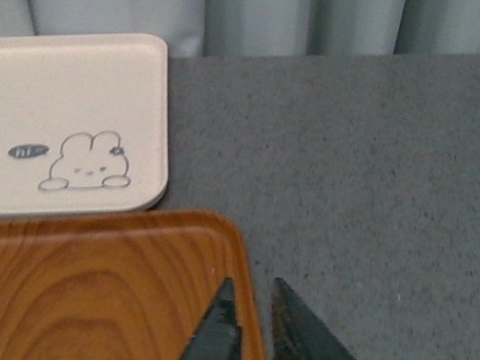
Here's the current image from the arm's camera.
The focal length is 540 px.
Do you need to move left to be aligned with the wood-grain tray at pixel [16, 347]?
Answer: yes
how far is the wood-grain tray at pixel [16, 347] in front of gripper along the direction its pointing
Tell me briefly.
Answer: Around 5.2 inches forward.
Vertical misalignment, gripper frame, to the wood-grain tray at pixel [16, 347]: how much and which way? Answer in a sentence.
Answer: Shift 6.5 inches down to line up.
